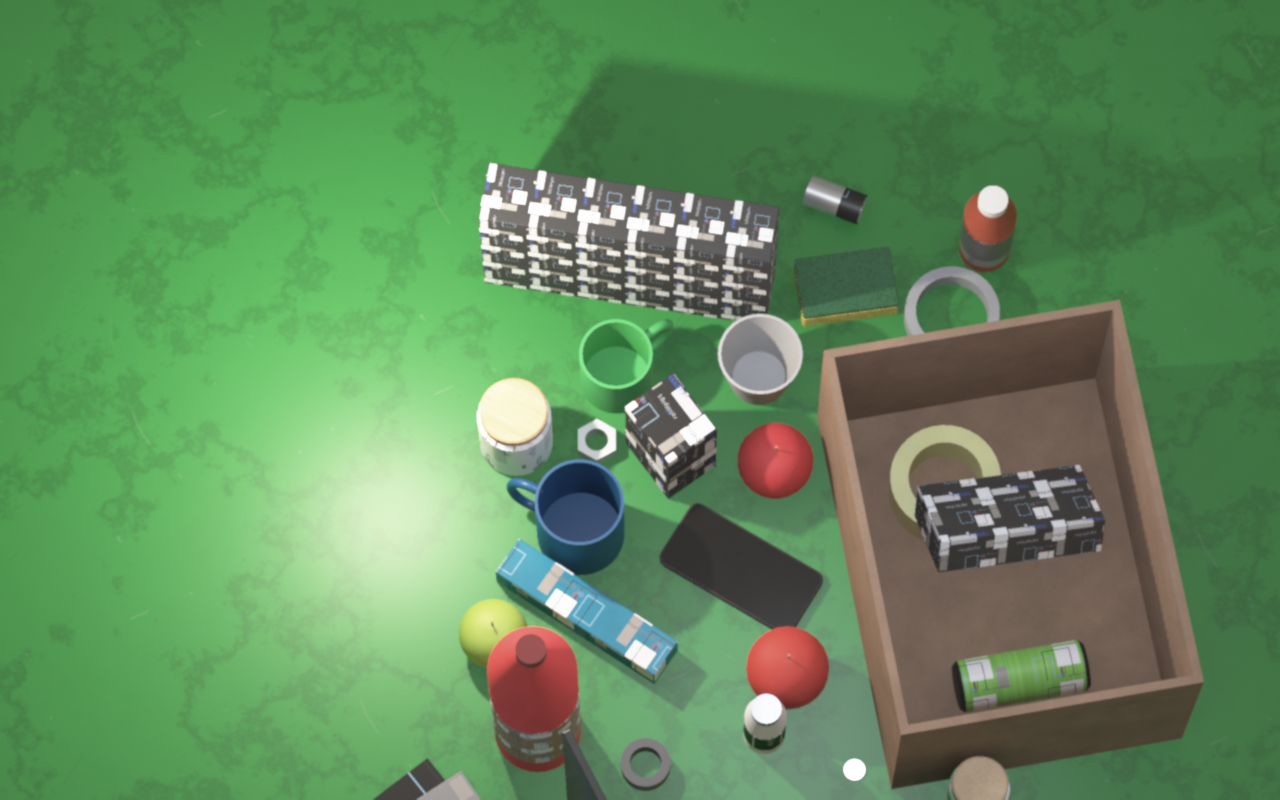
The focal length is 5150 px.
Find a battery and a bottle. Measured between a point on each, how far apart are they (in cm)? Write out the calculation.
Battery: pixel (835, 199), depth ≈ 536.5 cm
Bottle: pixel (534, 697), depth ≈ 497.1 cm
Offset across the image ≈ 58.3 cm
Depth offset = 536.5 − 497.1 = 39.4 cm
Total distance = √(offset across the image² + depth offset²) = √(58.3² + 39.4²) = 70.4 cm
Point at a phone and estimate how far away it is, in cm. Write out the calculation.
Pixel: (740, 568)
Edge pixels: (675, 530), (807, 608)
Span in the image = √((807 − 675)² + (608 − 530)²) = 153 px
Physical span ≈ 15.7 cm
Depth = focal length × physical span / span in the image = 5150 × 15.7 / 153 = 528.5 cm
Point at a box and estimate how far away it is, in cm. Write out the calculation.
Pixel: (627, 243)
Edge pixels: (479, 221), (775, 266)
Span in the image = √((775 − 479)² + (266 − 221)²) = 299 px
Physical span ≈ 30.2 cm
Depth = focal length × physical span / span in the image = 5150 × 30.2 / 299 = 520.2 cm
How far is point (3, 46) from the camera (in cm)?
545.7
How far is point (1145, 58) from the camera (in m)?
5.45
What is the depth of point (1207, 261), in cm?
537.7
